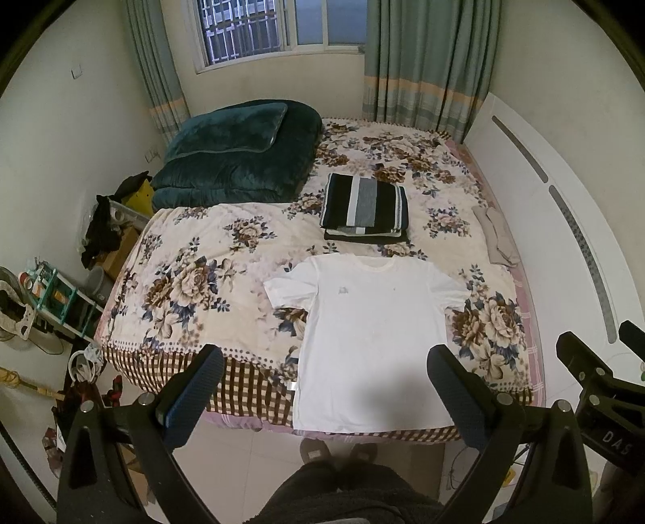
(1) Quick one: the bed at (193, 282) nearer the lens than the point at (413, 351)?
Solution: No.
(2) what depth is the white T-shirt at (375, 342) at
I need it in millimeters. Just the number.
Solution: 751
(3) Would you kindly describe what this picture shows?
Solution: A bedroom is seen from above, with a white T-shirt laid out on a bed with a floral cover, a striped folded stack and dark green bedding nearby, and black gripper arms in the foreground.
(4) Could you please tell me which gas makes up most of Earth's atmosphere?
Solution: Nitrogen makes up most of Earth's atmosphere.
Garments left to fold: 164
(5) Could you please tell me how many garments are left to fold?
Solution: There are 164 garments left to fold.
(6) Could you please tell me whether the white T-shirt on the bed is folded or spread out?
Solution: The white T-shirt is spread out flat.
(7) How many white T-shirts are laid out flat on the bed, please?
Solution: Just one.
